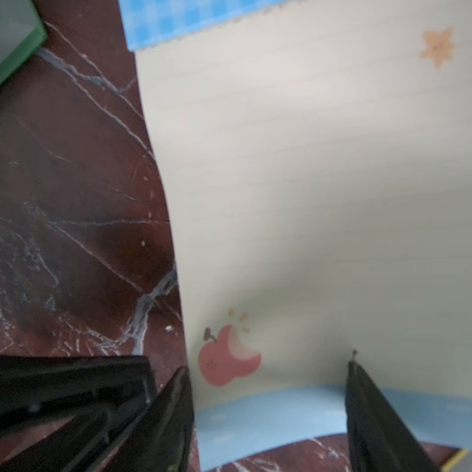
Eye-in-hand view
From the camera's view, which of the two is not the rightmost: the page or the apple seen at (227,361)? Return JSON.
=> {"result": "the apple"}
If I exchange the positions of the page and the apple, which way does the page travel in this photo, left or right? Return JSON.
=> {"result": "left"}
